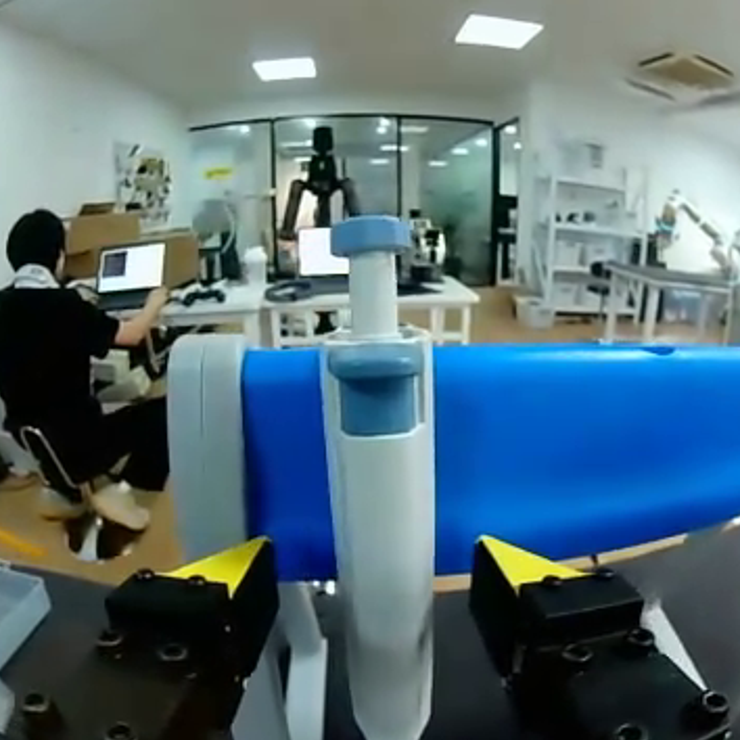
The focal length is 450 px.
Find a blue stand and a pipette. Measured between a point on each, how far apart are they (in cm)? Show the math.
Blue stand: at (623, 448), depth ≈ 12.2 cm
Pipette: at (381, 481), depth ≈ 8.9 cm
Offset across the image ≈ 7.7 cm
Depth offset = 12.2 - 8.9 = 3.3 cm
Distance = √(offset across the image² + depth offset²) = √(7.7² + 3.3²) = 8.4 cm
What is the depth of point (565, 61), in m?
3.040
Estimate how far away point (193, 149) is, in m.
4.958
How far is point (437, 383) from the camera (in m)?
0.118
